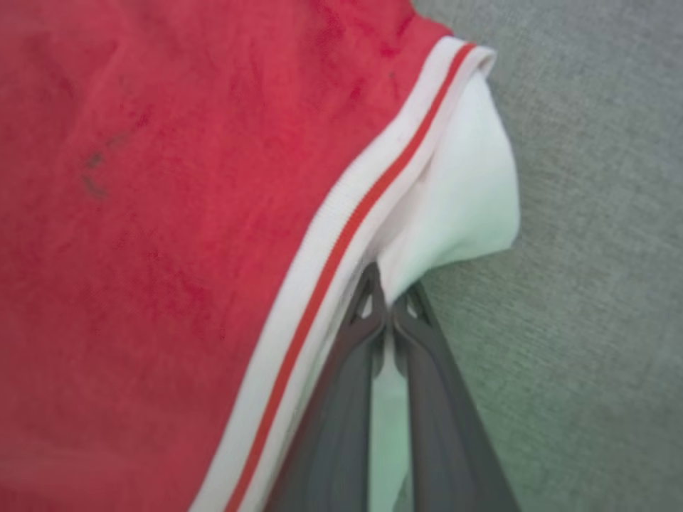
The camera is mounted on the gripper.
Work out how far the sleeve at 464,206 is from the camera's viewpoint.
It's about 88 millimetres away.

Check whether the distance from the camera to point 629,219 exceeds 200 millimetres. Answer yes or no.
No

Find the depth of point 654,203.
I'd estimate 94 millimetres.

